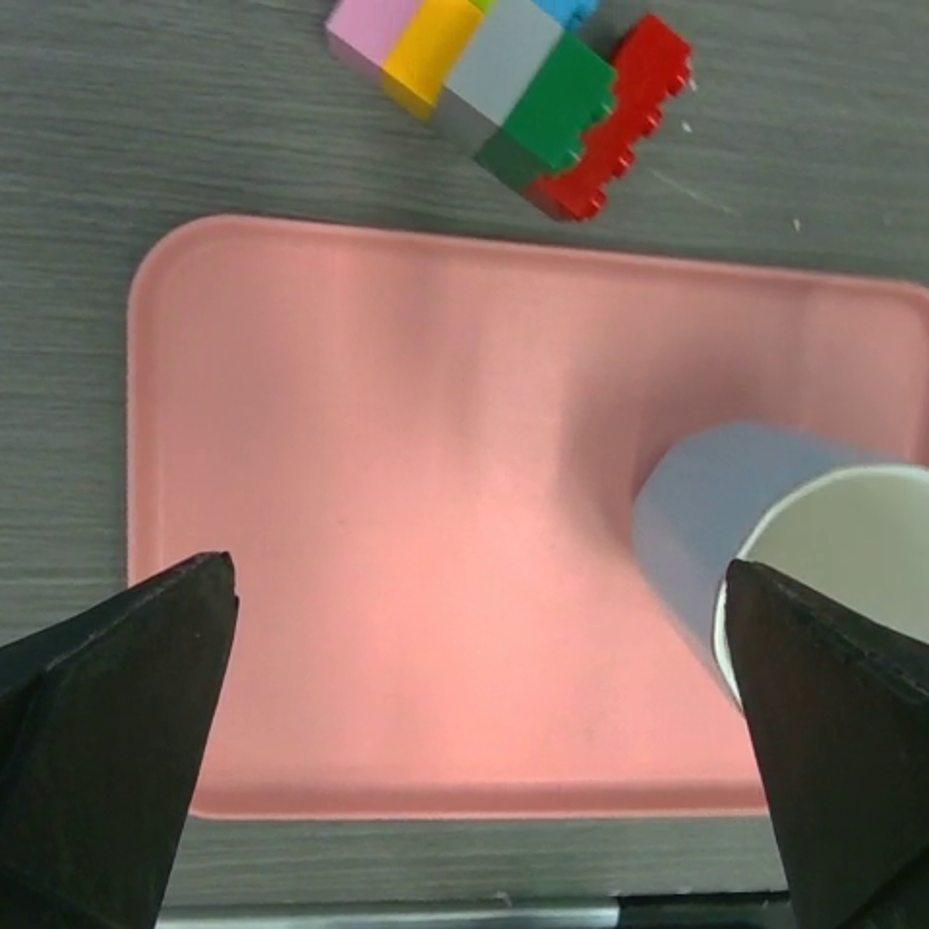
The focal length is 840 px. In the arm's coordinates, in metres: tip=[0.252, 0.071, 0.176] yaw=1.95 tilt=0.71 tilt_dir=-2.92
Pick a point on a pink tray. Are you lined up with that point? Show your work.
Pink tray: at (415, 397)
Going straight down, the gripper lands at: (423, 441)
Offset right in the picture ≈ -0.003 m
Offset up in the picture ≈ 0.016 m
Picture right, in the arm's axes = (cos(yaw), sin(yaw)) = (cos(1.95), sin(1.95)) = (-0.370, 0.929)
Picture up, in the arm's axes = (-sin(yaw), cos(yaw)) = (-0.929, -0.370)
Move = offset right * picture right + offset up * picture up = -0.003 * (-0.370, 0.929) + 0.016 * (-0.929, -0.370) = (-0.014, -0.009) m
Target = tip + move = (0.252, 0.071) + (-0.014, -0.009) = (0.238, 0.062) m
Distance to move = sqrt((-0.014)^2 + (-0.009)^2) = 0.017 m
Lined up (within 0.02 m)? 0.017 < 0.02, so yes
